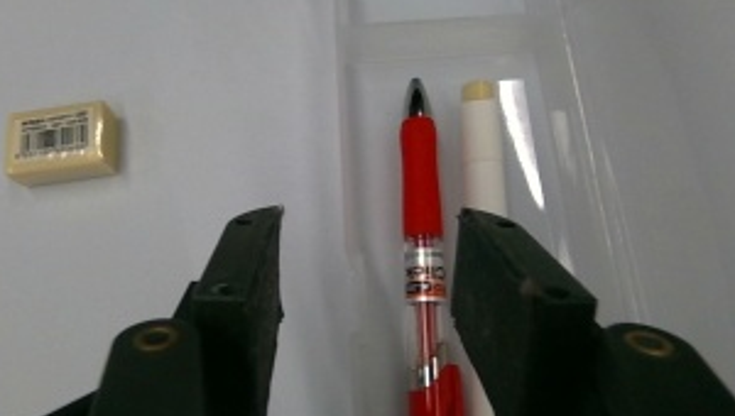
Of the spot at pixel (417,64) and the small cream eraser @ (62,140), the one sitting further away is the spot at pixel (417,64).
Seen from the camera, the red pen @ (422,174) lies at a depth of 0.166 m.
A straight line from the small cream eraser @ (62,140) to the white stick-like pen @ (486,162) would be 0.136 m long.
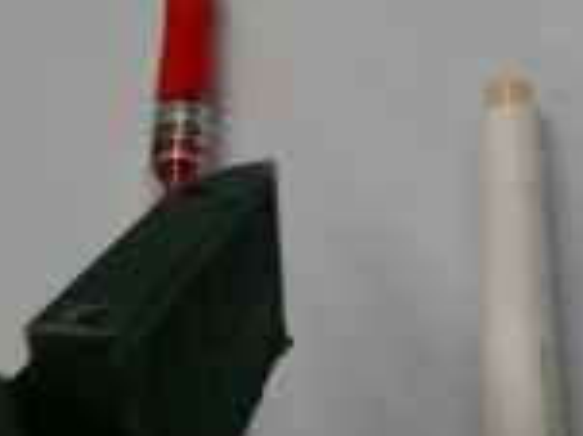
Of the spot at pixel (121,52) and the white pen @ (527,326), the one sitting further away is the spot at pixel (121,52).
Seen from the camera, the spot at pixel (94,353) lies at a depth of 0.069 m.
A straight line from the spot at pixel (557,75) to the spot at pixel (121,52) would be 0.109 m long.
